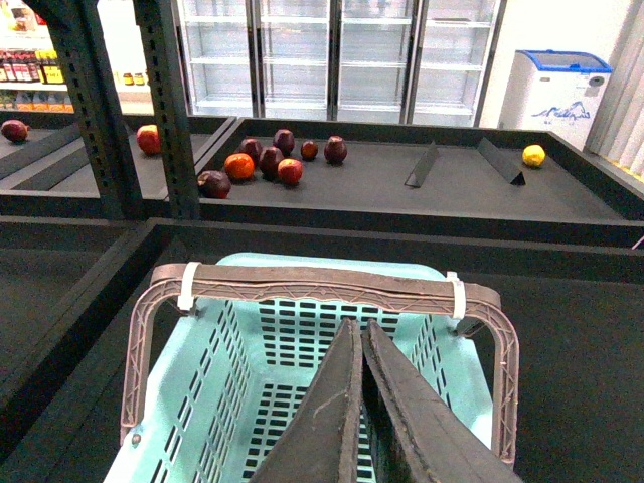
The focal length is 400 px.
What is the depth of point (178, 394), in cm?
37.0
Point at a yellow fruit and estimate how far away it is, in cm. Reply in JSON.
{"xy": [533, 153], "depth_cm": 132.9}
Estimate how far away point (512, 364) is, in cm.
28.7
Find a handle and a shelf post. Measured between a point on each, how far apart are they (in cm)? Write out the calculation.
Handle: pixel (252, 284), depth: about 29.6 cm
Shelf post: pixel (162, 35), depth: about 65.7 cm
Gap in the image plane: about 43.1 cm
Depth gap = 65.7 - 29.6 = 36.1 cm
Total distance = sqrt(gap in the image plane^2 + depth gap^2) = sqrt(43.1^2 + 36.1^2) = 56.2 cm
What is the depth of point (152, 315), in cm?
30.8
